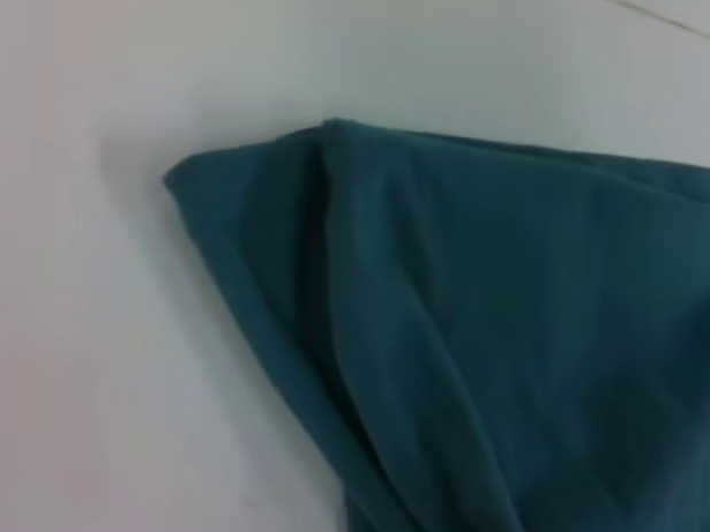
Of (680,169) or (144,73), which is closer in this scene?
(144,73)

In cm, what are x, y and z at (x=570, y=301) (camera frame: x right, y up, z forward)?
(8.3, -1.4, 27.3)

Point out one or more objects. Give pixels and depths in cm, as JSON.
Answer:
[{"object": "table", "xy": [86, 337], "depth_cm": 18.8}, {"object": "shirt", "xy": [465, 337], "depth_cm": 24.4}]

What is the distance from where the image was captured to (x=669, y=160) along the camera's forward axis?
1.098 feet

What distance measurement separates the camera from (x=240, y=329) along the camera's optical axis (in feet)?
0.673

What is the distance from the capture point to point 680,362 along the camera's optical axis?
29.0cm

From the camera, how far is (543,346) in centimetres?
26.0

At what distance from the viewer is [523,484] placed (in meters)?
0.239

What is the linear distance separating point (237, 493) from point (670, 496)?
165mm

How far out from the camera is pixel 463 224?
0.257m

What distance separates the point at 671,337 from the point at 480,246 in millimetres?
97

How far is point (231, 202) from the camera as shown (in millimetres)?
213

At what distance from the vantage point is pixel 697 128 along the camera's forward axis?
0.355 metres

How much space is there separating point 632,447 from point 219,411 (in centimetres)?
15.6

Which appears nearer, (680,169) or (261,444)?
(261,444)

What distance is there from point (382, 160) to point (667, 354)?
0.147 meters

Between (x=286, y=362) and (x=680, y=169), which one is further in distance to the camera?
(x=680, y=169)

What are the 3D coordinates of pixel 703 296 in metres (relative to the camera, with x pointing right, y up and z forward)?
(0.150, -0.013, 0.308)
